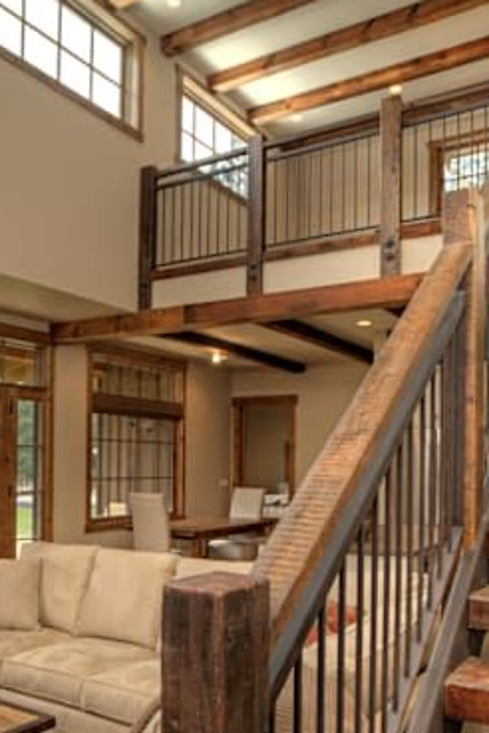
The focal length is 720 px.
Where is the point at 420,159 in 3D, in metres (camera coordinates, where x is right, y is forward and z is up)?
(1.97, 8.90, 2.30)

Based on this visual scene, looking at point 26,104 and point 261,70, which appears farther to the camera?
point 261,70

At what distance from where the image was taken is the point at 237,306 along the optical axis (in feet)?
20.0

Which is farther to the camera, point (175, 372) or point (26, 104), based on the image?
point (175, 372)

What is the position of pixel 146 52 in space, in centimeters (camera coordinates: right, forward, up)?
(-95, 718, 290)

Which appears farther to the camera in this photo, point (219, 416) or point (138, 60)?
point (219, 416)

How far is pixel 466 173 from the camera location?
845 cm

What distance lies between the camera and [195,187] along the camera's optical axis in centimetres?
770

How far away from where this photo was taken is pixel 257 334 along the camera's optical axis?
730 centimetres

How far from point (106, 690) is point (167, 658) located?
2279mm

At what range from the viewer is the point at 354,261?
577cm

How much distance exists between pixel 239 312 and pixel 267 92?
3685 millimetres

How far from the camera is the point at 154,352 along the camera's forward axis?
8.47 metres

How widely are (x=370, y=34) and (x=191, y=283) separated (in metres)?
2.89

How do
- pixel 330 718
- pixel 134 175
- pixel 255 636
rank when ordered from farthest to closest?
pixel 134 175
pixel 330 718
pixel 255 636

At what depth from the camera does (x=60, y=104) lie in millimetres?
5995

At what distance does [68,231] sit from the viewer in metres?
5.90

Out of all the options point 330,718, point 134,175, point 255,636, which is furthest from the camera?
point 134,175

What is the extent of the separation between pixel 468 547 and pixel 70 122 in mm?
5226

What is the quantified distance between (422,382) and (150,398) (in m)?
7.30

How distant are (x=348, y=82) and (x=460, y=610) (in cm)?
741

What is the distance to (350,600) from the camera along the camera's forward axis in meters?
3.66

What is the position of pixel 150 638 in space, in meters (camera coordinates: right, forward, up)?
(-0.46, 3.40, -1.34)
